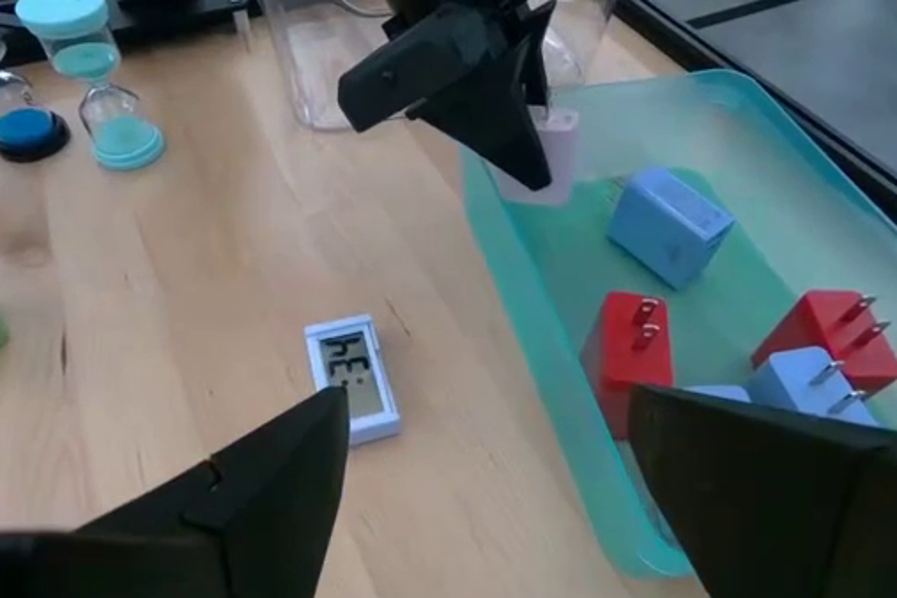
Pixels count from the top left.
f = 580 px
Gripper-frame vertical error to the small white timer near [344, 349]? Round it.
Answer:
In the gripper's frame, the vertical correction needed to align with the small white timer near [344, 349] is 6 cm down.
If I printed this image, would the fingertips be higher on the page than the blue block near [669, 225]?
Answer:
No.
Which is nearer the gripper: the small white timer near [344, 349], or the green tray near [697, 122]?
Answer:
Closer one's the small white timer.
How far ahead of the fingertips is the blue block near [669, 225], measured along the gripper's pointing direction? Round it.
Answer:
Around 21 cm to go.
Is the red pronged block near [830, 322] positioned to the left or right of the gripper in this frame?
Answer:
Hmm, right.
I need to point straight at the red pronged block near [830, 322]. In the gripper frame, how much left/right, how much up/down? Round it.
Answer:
Move the gripper 16 cm to the right and 4 cm down.
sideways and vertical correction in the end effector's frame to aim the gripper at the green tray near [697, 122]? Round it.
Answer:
To line the gripper up with the green tray near [697, 122] in its own frame, it should move 15 cm to the right and 4 cm up.
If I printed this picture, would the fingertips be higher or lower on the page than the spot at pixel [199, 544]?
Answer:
The fingertips are higher in the picture.
